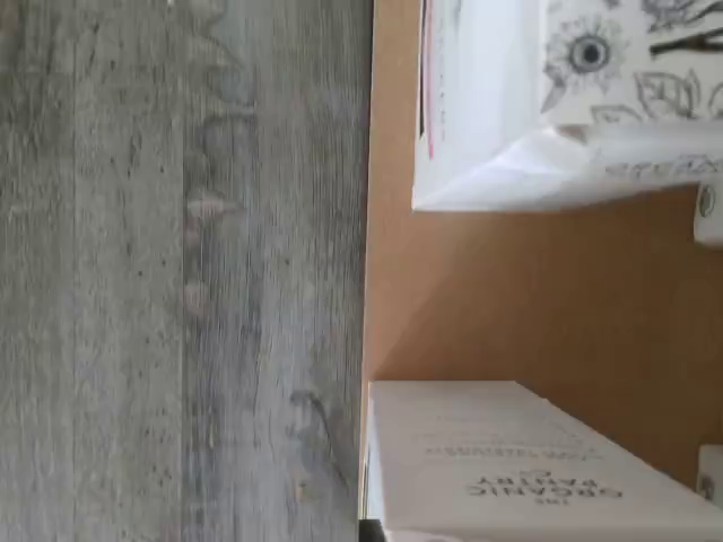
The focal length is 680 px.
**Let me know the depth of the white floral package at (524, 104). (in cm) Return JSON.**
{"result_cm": 12.7}

